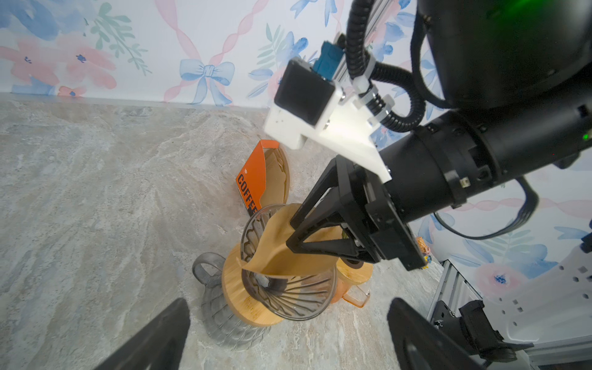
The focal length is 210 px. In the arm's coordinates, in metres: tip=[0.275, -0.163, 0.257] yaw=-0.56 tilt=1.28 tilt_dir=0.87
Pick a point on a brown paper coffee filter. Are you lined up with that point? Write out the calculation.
Brown paper coffee filter: at (278, 252)
Spot straight below the gripper: below the picture
Gap right in the picture ≈ 0.026 m
Gap up in the picture ≈ 0.071 m
Picture right, in the arm's axes = (cos(yaw), sin(yaw)) = (cos(-0.56), sin(-0.56)) = (0.847, -0.531)
Picture up, in the arm's axes = (-sin(yaw), cos(yaw)) = (0.531, 0.847)
Move = gap right × picture right + gap up × picture up = 0.026 × (0.847, -0.531) + 0.071 × (0.531, 0.847) = (0.060, 0.046) m
New position = tip + move = (0.275, -0.163) + (0.060, 0.046) = (0.335, -0.117) m
Distance to move = √(0.060² + 0.046²) = 0.076 m
Lined up (within 0.02 m)? 0.076 ≥ 0.02, so no
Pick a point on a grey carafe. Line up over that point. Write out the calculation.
Grey carafe: at (224, 317)
Spot straight below the gripper: below the picture
Gap right in the picture ≈ 0.008 m
Gap up in the picture ≈ 0.044 m
Picture right, in the arm's axes = (cos(yaw), sin(yaw)) = (cos(-0.56), sin(-0.56)) = (0.847, -0.531)
Picture up, in the arm's axes = (-sin(yaw), cos(yaw)) = (0.531, 0.847)
Move = gap right × picture right + gap up × picture up = 0.008 × (0.847, -0.531) + 0.044 × (0.531, 0.847) = (0.030, 0.033) m
New position = tip + move = (0.275, -0.163) + (0.030, 0.033) = (0.305, -0.130) m
Distance to move = √(0.030² + 0.033²) = 0.045 m
Lined up before moving (within 0.02 m)? 0.045 ≥ 0.02, so no
